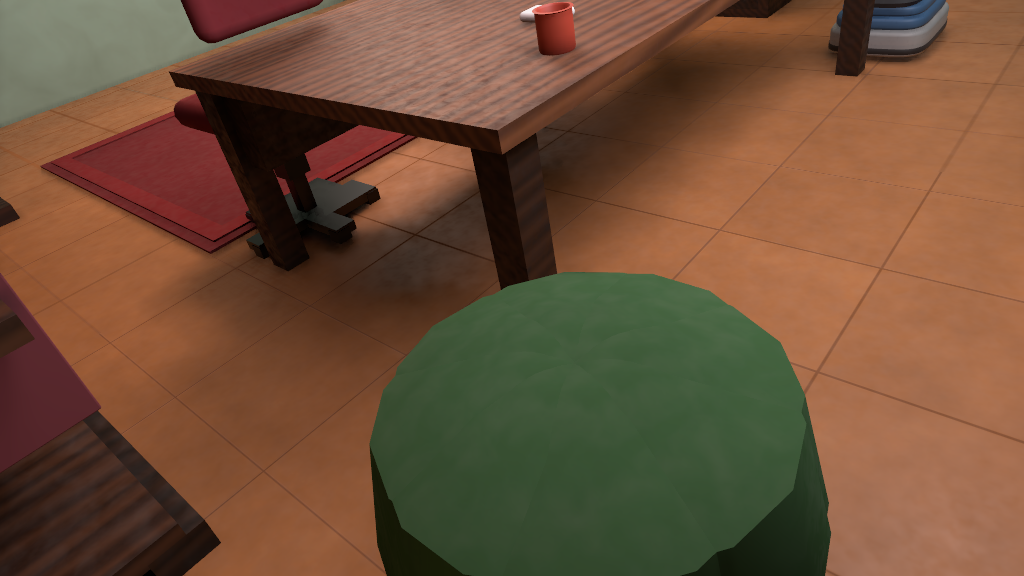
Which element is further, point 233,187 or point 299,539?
point 233,187

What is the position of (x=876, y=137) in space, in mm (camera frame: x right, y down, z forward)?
(1416, -585, 2542)

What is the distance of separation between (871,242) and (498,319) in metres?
1.675

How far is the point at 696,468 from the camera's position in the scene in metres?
0.579

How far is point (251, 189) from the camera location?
2.252m

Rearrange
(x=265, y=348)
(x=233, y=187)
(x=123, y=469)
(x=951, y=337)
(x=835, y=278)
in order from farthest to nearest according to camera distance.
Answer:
(x=233, y=187) → (x=265, y=348) → (x=835, y=278) → (x=951, y=337) → (x=123, y=469)

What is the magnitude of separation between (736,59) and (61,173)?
3802mm

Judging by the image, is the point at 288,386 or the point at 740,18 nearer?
the point at 288,386

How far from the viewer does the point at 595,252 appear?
2.217 meters

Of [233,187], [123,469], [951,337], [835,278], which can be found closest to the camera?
[123,469]

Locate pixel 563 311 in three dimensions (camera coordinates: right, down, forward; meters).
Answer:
(0.058, 0.027, 0.743)

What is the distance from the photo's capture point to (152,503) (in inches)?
38.84

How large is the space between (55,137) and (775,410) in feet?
16.833

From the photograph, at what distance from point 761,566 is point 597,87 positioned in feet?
3.635

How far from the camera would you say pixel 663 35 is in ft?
5.208

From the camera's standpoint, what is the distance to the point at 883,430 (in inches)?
57.38

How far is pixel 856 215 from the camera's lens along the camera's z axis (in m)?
2.142

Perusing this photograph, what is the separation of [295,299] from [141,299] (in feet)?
2.166

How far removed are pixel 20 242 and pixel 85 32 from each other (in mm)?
2825

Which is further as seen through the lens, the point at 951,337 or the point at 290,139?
the point at 290,139

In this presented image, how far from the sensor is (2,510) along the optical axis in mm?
1026

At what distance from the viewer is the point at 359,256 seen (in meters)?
2.453

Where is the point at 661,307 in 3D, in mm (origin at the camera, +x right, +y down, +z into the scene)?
(172, 22, 753)
